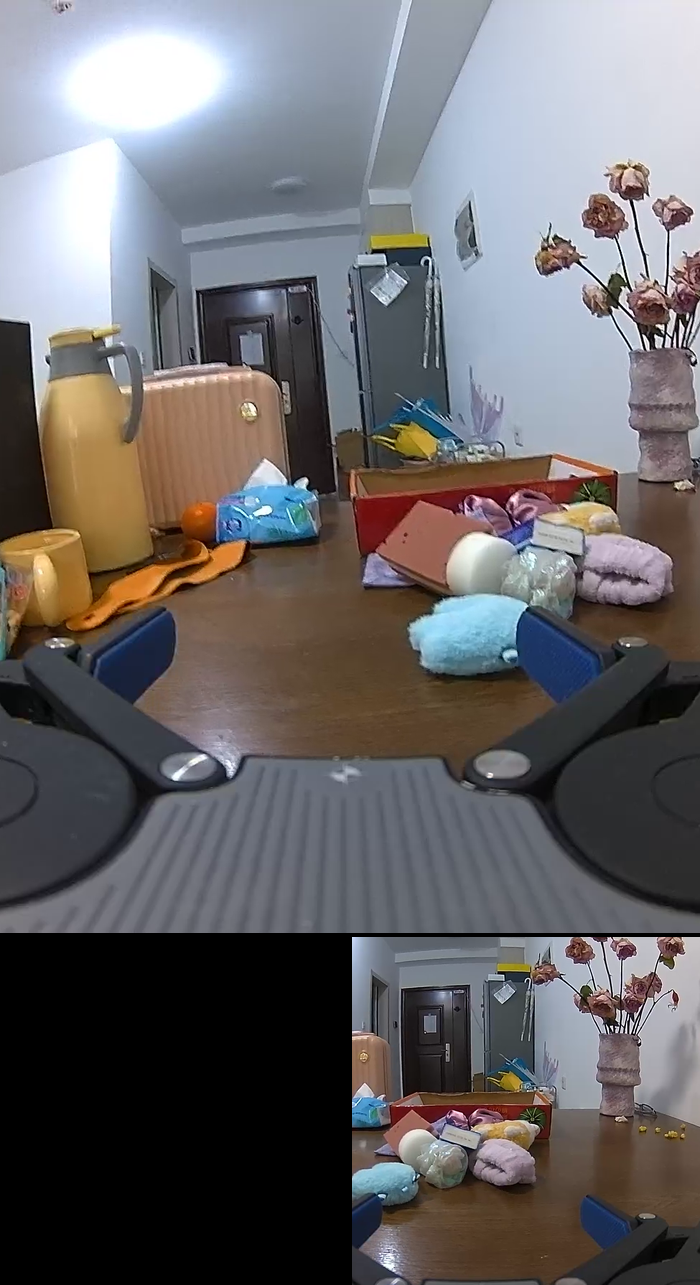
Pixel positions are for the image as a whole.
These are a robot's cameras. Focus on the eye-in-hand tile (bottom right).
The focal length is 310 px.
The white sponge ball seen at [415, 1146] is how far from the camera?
around 40.2 cm
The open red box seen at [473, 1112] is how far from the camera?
around 58.8 cm
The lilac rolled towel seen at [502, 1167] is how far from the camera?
around 37.5 cm
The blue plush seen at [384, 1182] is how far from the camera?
around 30.3 cm
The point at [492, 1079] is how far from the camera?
around 320.2 cm
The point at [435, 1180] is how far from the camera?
around 36.6 cm
